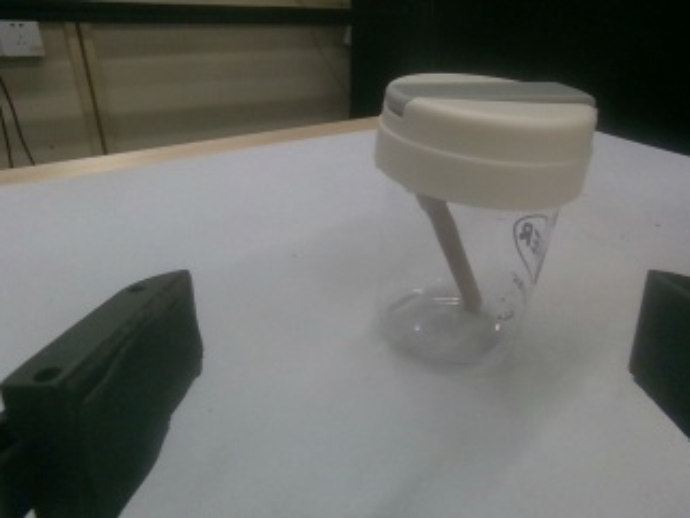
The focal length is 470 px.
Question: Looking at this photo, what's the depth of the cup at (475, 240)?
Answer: 6.6 in

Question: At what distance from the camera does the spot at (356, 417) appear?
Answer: 7.4 in

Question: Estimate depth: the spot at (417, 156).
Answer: 6.2 in

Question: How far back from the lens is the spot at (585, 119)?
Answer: 6.1 in

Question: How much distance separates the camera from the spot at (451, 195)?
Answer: 6.1 in

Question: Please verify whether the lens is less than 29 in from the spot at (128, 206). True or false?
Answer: True

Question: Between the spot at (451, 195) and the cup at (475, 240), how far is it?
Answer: 0.9 in

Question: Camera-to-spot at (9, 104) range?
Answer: 47.5 in

